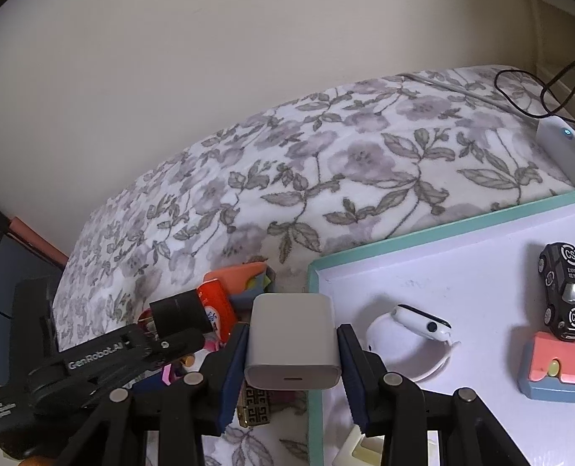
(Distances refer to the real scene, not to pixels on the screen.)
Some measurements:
> Kindly provide the distance between the spot at pixel column 234, row 463 and the spot at pixel column 342, row 281. Round it.
0.17 m.
> From where this photo was taken, how far away is the spot at pixel column 91, row 294? Round it.
0.40 m.
> From this vantage point, how far off is the spot at pixel column 86, row 300? Round it.
0.40 m.
